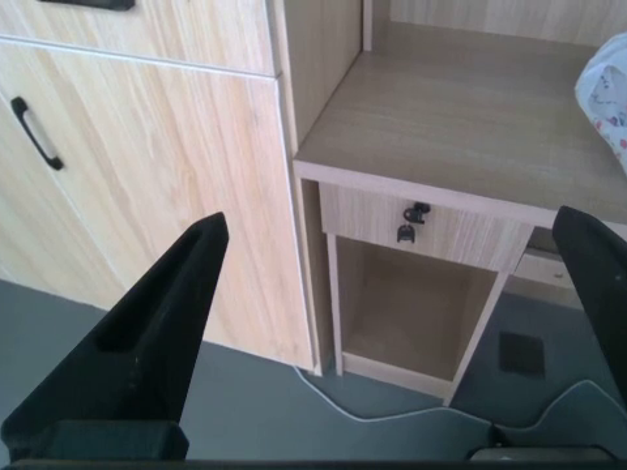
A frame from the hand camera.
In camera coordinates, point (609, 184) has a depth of 494 millimeters.
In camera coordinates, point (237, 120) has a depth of 531 millimeters.
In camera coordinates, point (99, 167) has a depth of 690 millimeters.
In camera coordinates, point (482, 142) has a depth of 555 millimeters.
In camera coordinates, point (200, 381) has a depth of 1082 millimeters.
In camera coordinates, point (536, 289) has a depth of 1104 millimeters.
